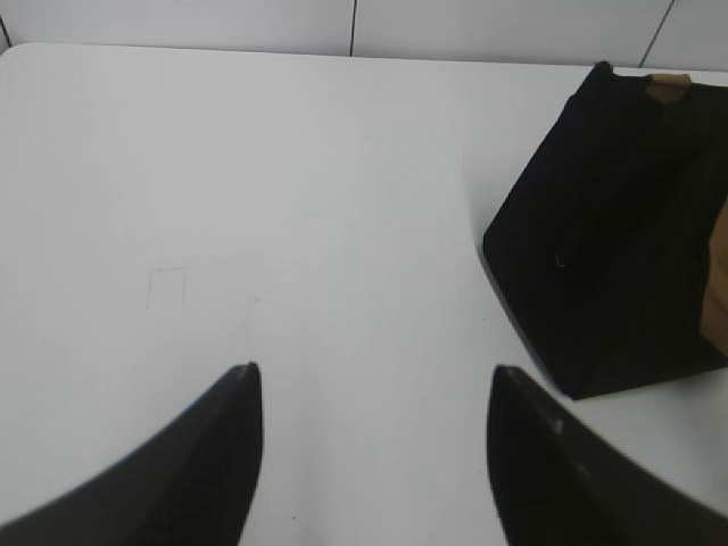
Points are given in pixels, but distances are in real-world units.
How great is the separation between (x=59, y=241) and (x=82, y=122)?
17.0 cm

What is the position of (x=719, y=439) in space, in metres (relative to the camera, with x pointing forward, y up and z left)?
(0.388, -0.127, -0.244)

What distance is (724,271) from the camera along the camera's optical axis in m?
0.331

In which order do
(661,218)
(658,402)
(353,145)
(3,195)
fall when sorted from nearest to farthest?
(661,218), (658,402), (3,195), (353,145)

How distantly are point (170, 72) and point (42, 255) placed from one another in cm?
29.3

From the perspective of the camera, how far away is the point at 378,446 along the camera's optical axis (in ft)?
1.182

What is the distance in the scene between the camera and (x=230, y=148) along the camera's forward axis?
558 mm

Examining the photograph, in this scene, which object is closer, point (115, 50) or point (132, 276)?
point (132, 276)

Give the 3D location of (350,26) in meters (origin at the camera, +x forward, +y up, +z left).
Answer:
(0.689, 0.279, 0.016)

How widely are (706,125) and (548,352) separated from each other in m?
0.178

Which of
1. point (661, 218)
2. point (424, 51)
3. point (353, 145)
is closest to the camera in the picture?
point (661, 218)

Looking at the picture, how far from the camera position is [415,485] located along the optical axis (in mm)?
345

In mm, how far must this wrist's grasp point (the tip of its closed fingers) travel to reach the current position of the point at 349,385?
275

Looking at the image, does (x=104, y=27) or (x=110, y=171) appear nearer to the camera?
(x=110, y=171)

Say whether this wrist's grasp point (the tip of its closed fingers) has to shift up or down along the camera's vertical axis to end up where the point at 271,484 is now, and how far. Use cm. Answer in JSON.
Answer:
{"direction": "down", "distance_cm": 10.6}

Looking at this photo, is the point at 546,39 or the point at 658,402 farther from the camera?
the point at 546,39

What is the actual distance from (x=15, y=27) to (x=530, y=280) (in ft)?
2.091

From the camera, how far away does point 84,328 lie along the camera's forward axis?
40.0 centimetres

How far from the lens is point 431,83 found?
2.244 feet

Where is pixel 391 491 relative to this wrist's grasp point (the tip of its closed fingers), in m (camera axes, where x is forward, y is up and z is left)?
(0.221, -0.112, -0.015)

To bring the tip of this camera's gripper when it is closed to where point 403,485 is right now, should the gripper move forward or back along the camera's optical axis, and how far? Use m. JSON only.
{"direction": "forward", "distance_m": 0.224}

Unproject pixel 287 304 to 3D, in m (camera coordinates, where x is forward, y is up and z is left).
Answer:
(0.432, -0.039, 0.059)

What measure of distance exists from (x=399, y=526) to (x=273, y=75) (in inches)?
20.17

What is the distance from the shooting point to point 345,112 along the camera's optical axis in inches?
24.53

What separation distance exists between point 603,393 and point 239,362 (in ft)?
0.849

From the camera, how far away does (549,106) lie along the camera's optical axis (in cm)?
67.1

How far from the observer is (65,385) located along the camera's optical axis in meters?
0.369
